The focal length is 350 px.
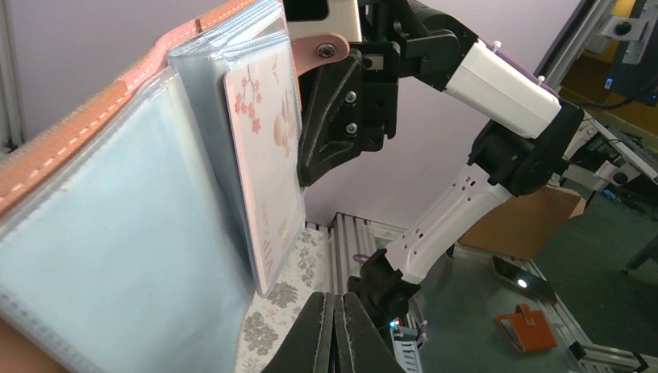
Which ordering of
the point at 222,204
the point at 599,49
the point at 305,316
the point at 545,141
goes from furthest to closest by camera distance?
the point at 599,49 > the point at 545,141 > the point at 222,204 > the point at 305,316

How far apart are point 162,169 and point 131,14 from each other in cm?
69.5

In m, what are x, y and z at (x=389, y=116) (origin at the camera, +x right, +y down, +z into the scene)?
(0.040, -0.046, 0.230)

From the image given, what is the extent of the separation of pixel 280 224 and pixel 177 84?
0.075 m

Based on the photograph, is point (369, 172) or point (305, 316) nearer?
point (305, 316)

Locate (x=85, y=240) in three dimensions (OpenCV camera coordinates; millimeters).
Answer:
(-50, 11, 71)

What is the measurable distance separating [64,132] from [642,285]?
12.596 ft

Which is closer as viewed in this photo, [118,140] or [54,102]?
[118,140]

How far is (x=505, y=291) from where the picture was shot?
2.731 ft

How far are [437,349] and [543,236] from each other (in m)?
0.515

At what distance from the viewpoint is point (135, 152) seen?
3.23 inches

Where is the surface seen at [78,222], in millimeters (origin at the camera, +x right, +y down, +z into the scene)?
(-51, 7, 70)

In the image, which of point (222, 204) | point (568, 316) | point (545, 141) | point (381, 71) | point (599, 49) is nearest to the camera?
point (222, 204)

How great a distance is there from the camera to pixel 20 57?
2.154ft

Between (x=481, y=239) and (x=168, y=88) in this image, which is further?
(x=481, y=239)

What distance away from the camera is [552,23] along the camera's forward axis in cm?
64.8

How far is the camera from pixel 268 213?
0.449ft

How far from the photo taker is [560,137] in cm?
41.7

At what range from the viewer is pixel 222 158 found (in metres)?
0.110

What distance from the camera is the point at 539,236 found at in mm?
933

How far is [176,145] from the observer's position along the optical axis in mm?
95

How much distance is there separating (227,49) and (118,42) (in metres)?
0.699

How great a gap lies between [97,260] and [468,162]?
47.9cm
